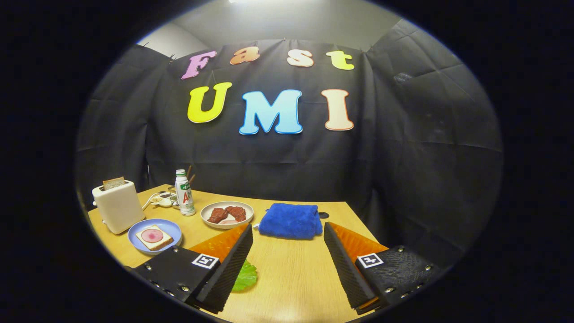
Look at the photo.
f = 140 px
Prompt: the depth at the spot at [342, 81]?
Response: 502 mm

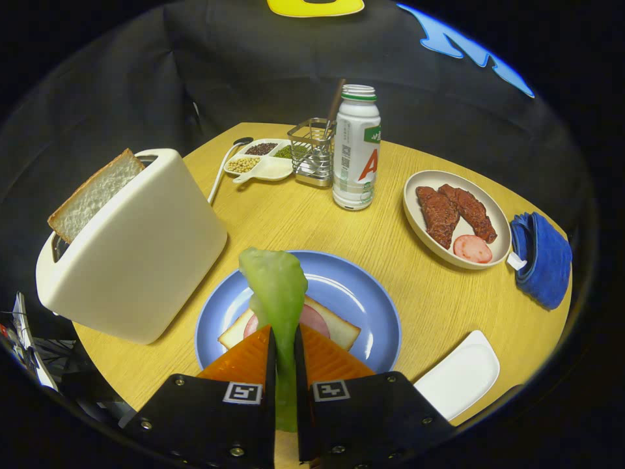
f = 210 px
Prompt: the depth at the spot at [373, 320]?
Response: 198 mm

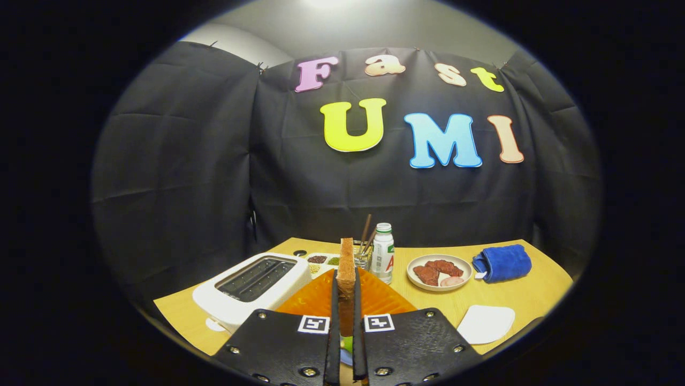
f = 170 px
Prompt: the depth at the spot at [312, 103]?
Response: 756 mm

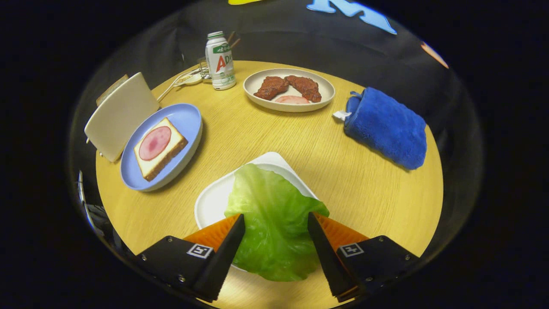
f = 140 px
Prompt: the depth at the spot at [332, 230]?
Response: 96 mm

